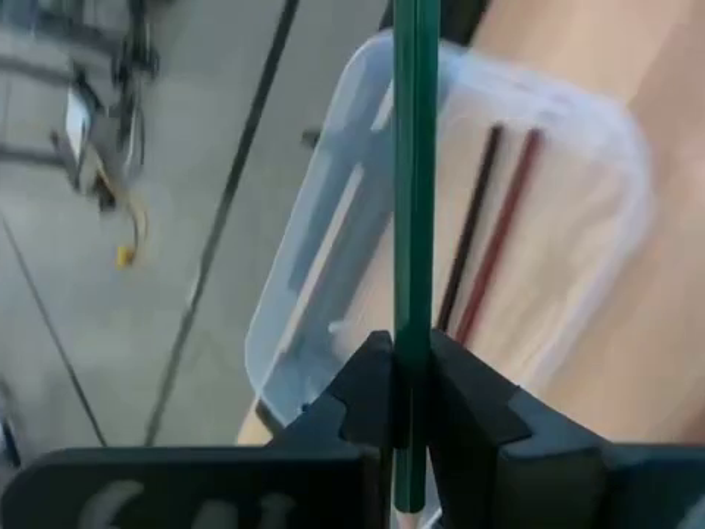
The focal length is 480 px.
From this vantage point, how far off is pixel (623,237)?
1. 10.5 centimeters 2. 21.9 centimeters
2.
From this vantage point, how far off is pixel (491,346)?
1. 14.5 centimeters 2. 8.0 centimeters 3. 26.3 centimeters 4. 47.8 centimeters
3.
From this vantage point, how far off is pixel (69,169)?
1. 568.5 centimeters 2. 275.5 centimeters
2.
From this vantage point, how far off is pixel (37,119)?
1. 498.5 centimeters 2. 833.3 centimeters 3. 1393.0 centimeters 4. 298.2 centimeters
4.
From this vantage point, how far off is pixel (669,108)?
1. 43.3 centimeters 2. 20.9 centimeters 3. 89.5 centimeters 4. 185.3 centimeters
2.
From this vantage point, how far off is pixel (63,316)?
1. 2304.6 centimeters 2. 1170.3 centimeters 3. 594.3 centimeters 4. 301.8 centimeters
4.
